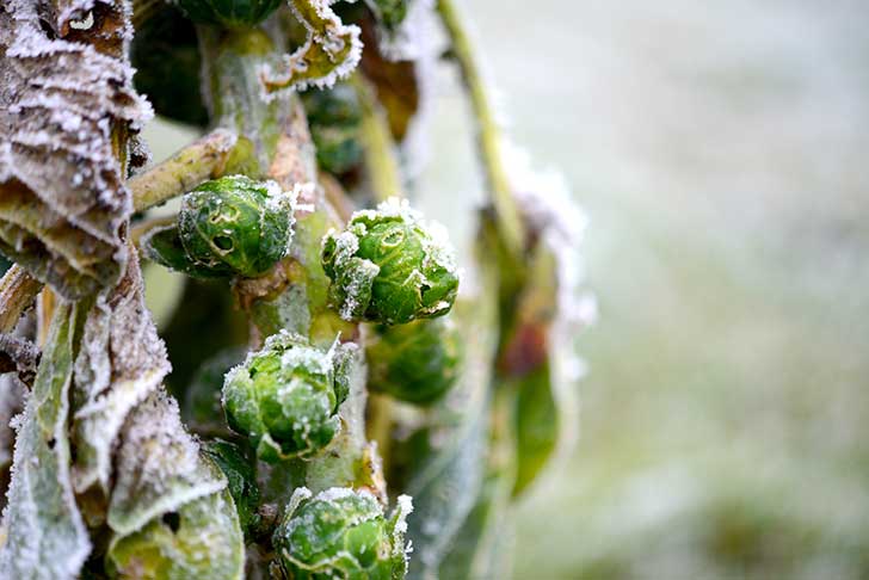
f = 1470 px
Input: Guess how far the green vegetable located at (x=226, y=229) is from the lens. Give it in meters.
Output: 0.365
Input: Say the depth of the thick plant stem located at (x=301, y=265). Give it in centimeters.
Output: 39.0
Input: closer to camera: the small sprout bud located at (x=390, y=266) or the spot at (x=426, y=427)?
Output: small sprout bud located at (x=390, y=266)
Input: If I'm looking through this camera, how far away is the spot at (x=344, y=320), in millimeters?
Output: 382
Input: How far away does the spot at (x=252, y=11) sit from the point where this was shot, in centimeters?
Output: 40.2
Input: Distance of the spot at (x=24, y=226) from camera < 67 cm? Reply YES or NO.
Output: YES
